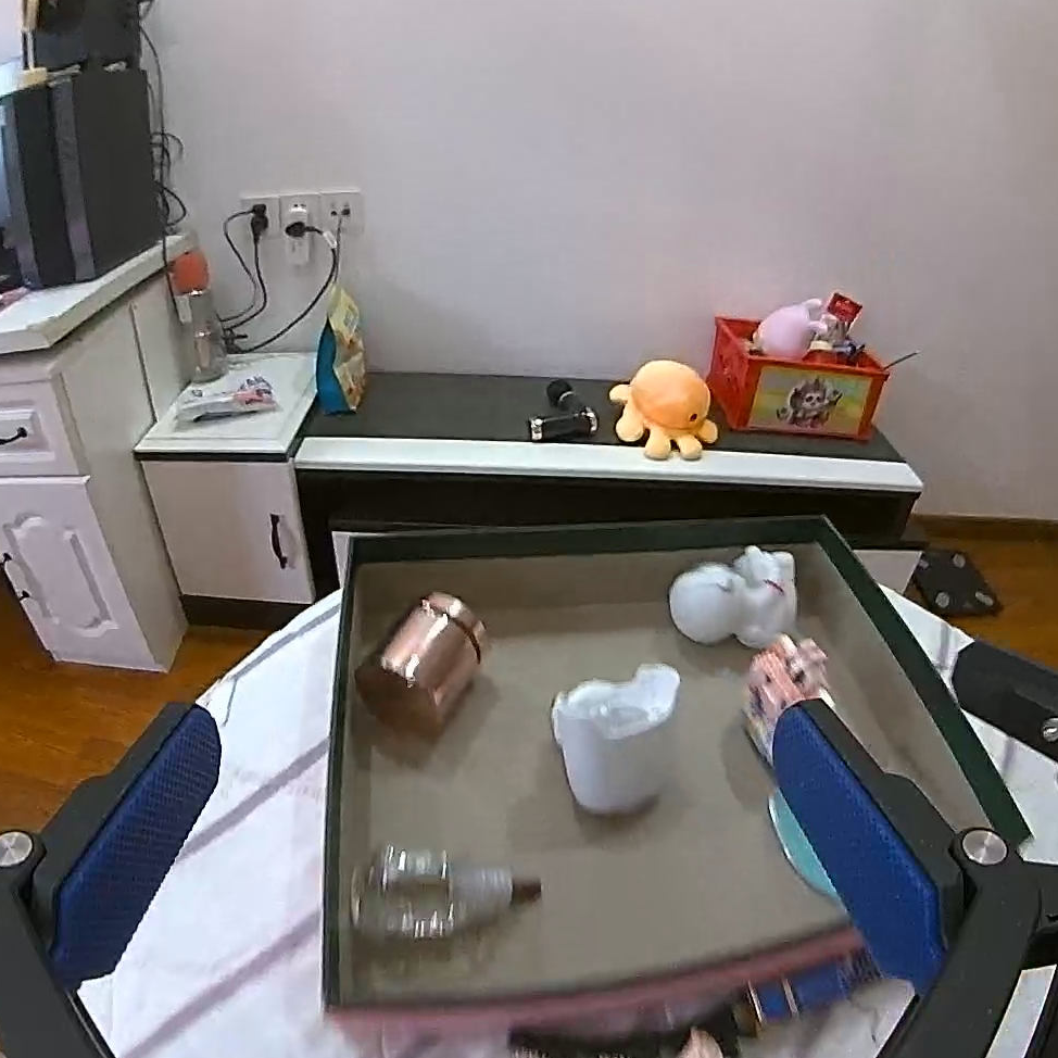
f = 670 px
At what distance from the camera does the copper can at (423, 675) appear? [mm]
286 millimeters

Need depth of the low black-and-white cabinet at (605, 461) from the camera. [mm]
1109 millimeters

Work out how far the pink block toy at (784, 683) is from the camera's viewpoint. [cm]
27.2 centimeters

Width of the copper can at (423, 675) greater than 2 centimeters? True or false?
true

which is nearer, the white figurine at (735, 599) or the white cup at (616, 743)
the white cup

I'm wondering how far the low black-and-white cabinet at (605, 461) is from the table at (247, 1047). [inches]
40.0 inches

